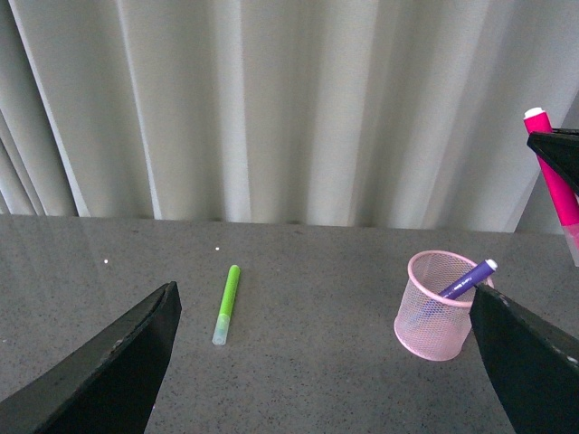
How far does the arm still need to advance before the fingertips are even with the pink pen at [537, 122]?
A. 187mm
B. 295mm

A

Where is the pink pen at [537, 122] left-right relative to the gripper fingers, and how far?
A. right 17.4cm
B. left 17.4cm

A

